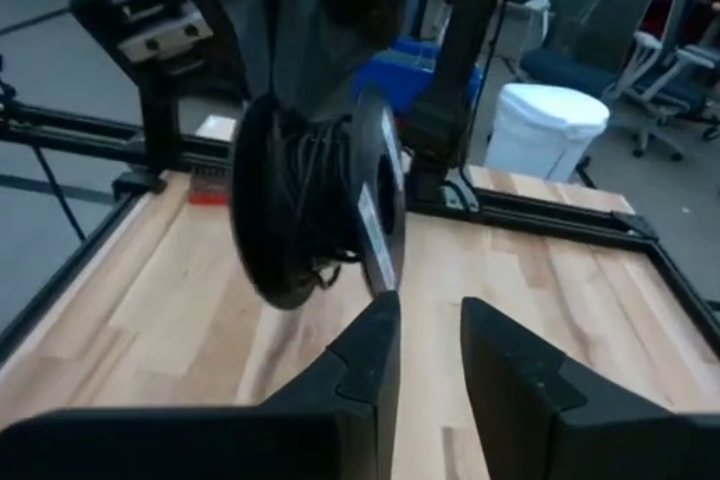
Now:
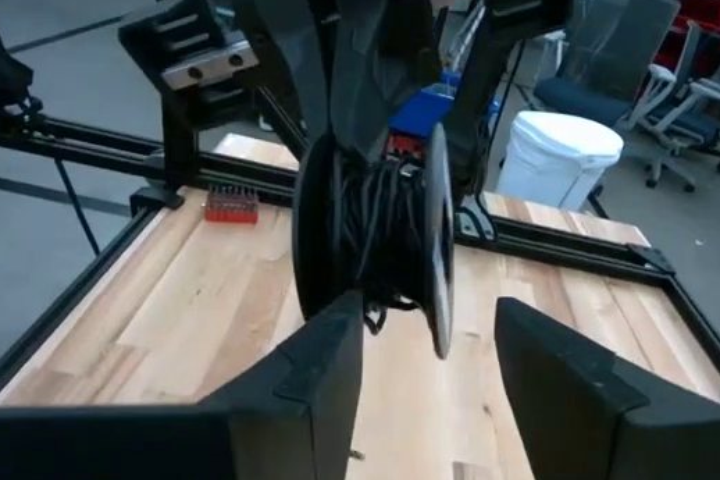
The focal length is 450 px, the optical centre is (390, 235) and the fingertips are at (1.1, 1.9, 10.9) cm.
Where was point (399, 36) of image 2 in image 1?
[354, 2]
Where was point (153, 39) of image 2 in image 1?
[110, 12]
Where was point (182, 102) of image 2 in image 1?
[145, 76]
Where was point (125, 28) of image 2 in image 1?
out of view
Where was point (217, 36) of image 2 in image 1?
[173, 7]
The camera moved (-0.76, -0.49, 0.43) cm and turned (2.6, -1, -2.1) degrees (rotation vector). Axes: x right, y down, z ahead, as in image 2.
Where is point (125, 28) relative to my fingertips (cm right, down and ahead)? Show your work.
In image 1: out of view, so can't triangulate
Depth by eye ~ 17.6 cm
Right of the camera ~ -10.5 cm
Down from the camera ~ -8.2 cm
Offset = (right, down, depth) - fingertips = (-10.5, -8.2, 17.6) - (1.1, 1.9, 10.9) = (-11.6, -10.1, 6.7) cm
Between the fingers? no
